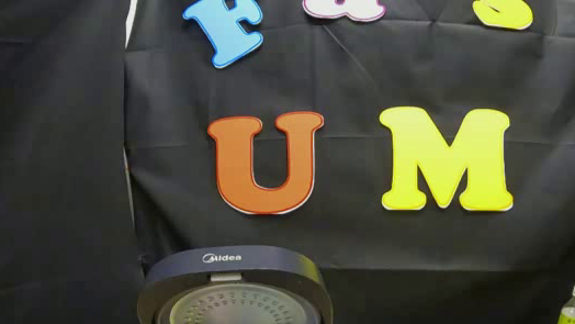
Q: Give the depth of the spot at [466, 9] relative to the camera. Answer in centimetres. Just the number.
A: 80.0
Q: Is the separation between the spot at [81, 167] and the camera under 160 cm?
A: Yep
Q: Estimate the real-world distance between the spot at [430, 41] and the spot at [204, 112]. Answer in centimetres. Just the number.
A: 65.7
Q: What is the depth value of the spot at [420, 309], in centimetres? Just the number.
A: 75.4
